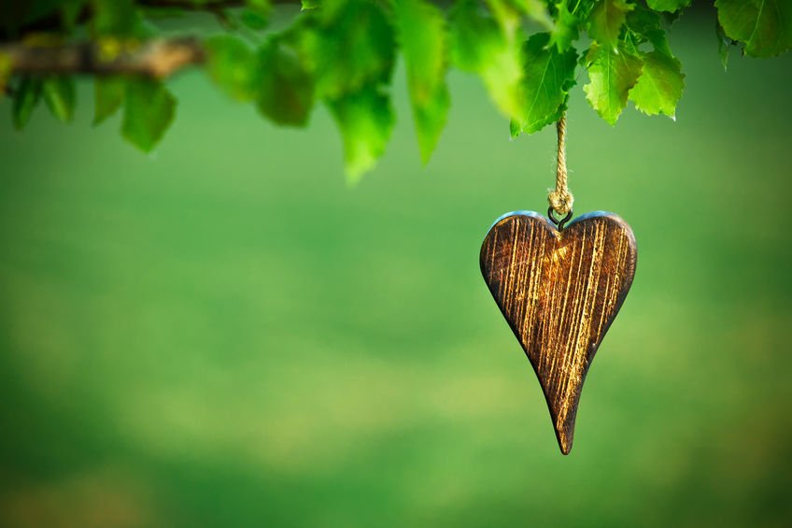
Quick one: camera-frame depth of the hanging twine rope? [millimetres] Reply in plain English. About 669 mm from the camera.
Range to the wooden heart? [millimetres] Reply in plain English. About 644 mm from the camera.
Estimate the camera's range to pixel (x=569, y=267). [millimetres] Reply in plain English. Close to 645 mm.
